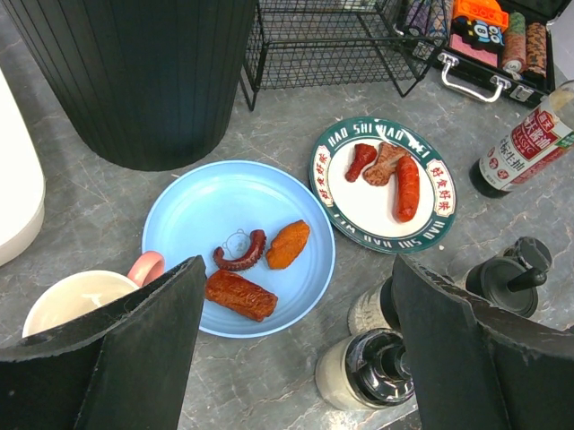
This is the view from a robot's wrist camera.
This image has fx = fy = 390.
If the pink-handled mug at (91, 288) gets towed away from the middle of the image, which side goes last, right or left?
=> right
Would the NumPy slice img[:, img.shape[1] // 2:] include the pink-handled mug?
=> no
